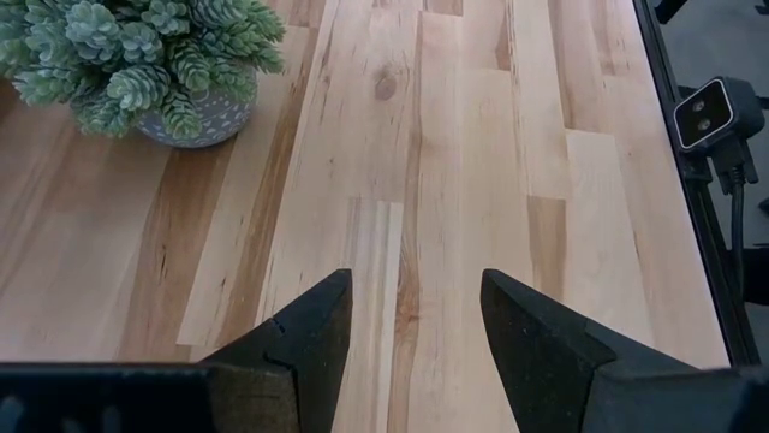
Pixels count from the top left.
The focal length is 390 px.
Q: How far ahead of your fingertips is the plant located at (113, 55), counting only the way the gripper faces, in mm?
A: 107 mm
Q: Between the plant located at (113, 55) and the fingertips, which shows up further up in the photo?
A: the plant located at (113, 55)
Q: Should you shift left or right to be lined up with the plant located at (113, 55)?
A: left
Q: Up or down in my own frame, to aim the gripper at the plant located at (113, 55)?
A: up
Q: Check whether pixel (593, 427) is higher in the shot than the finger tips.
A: no
